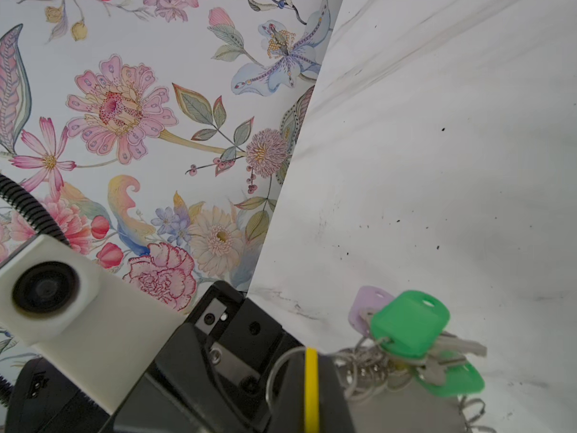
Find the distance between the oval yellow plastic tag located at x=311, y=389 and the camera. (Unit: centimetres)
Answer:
7.9 centimetres
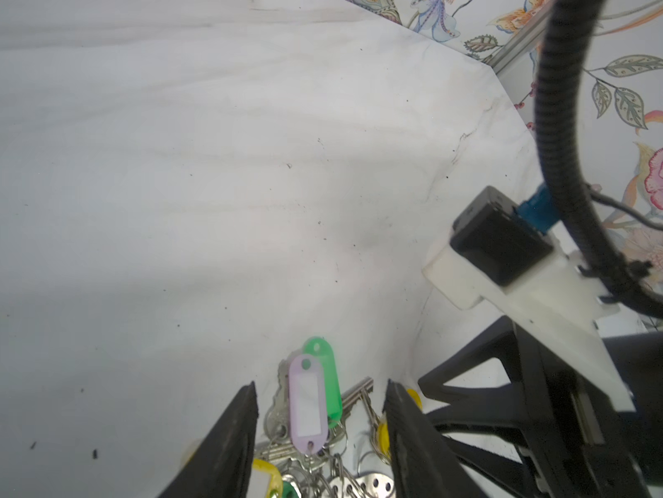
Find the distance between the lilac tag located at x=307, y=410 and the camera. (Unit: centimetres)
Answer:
16.5 centimetres
